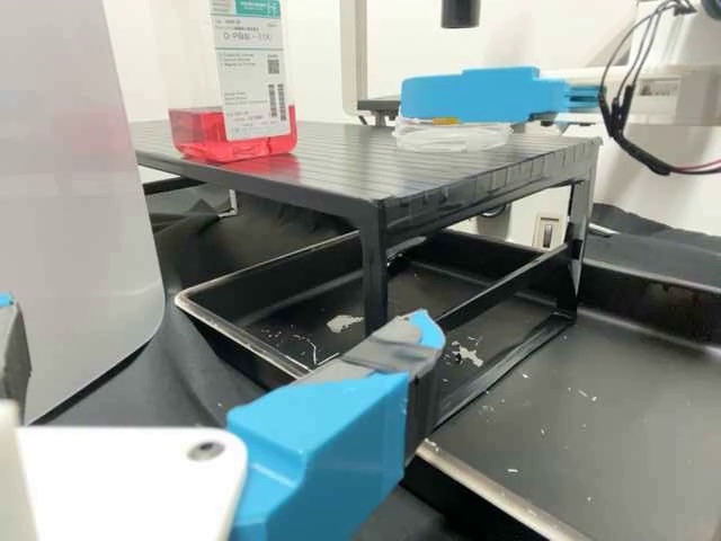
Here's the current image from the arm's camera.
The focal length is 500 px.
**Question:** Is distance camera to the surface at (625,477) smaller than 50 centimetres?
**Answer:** yes

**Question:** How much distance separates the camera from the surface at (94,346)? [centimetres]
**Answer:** roughly 35.8 centimetres

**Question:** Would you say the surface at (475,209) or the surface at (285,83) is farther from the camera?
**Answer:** the surface at (285,83)

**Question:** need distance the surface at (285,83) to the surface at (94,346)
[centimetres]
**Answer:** roughly 22.9 centimetres

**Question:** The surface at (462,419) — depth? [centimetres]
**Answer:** roughly 31.9 centimetres

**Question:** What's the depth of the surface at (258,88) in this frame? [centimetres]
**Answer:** roughly 34.3 centimetres

